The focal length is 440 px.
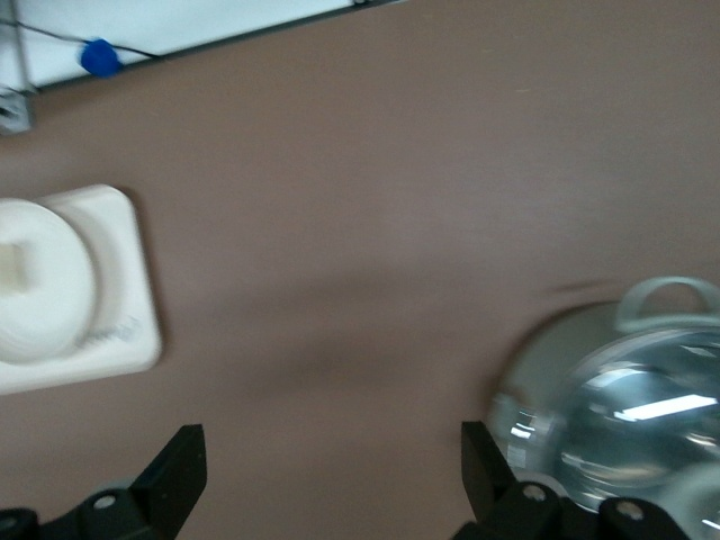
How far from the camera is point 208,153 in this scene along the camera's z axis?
490 mm

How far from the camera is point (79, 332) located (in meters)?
0.523

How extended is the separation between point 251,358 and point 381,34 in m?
0.381

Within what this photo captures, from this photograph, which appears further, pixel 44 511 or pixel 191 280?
pixel 44 511

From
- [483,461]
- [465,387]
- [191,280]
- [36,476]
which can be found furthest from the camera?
[36,476]

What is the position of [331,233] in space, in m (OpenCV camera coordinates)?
(-0.034, -0.042, 0.476)

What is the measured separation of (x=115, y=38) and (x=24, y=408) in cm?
46.9

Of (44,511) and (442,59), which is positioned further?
(44,511)

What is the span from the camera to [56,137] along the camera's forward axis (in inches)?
20.27

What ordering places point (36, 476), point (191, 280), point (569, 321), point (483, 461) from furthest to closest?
point (36, 476), point (191, 280), point (569, 321), point (483, 461)

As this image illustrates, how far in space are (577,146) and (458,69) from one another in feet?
0.472

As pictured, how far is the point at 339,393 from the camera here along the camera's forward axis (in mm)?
488

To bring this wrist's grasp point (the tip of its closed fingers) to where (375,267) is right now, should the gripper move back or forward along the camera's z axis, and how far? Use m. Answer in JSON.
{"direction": "forward", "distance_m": 0.308}

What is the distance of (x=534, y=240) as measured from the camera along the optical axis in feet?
1.463

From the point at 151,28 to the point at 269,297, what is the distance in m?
0.333

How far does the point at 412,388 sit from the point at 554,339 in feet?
0.510

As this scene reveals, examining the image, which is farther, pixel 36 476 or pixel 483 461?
pixel 36 476

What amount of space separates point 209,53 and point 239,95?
5.8 cm

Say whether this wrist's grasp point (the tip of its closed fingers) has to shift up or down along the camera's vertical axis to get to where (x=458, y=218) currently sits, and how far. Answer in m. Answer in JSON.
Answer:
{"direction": "up", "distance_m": 0.115}

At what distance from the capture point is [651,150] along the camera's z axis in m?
0.424

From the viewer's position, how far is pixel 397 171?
46.1cm

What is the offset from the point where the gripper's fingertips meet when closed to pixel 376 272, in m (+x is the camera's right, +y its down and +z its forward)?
(0.025, -0.059, 0.308)

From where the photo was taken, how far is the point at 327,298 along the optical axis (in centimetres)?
48.2

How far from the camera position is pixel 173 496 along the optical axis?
0.123 metres

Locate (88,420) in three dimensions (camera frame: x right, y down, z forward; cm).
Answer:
(-34.2, 18.5, 53.7)

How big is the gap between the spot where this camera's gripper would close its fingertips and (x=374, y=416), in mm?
337

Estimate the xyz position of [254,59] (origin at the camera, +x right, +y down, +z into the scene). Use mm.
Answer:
(-118, -233, 474)
